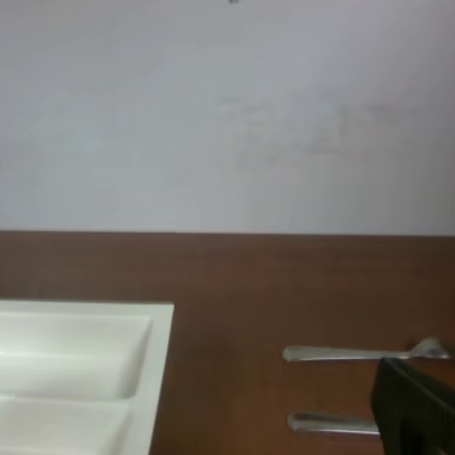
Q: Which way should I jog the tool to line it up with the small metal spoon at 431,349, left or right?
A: Right
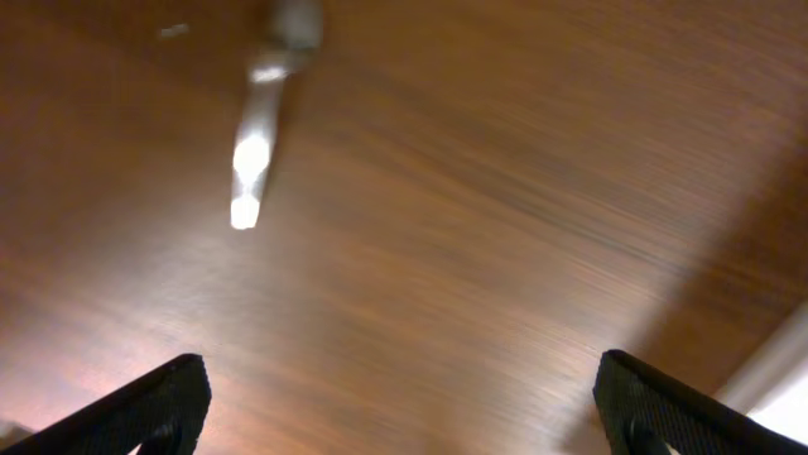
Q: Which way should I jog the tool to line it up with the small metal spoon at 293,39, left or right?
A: Left
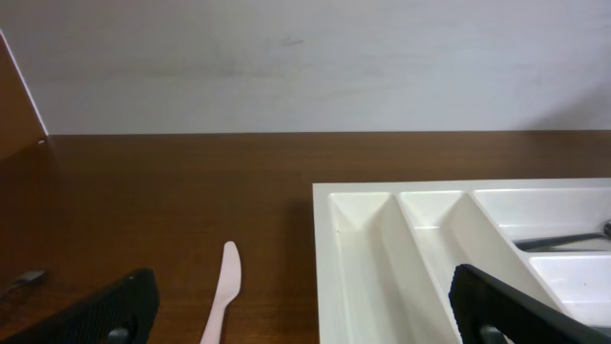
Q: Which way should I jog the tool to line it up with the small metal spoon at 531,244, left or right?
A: Right
